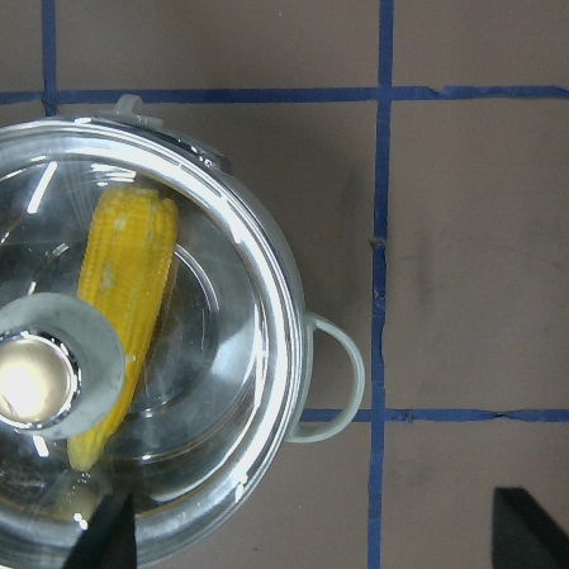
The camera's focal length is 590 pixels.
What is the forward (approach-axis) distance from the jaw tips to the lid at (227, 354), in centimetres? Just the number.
24.4
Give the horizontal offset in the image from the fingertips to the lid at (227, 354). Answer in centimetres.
4.0 to the left
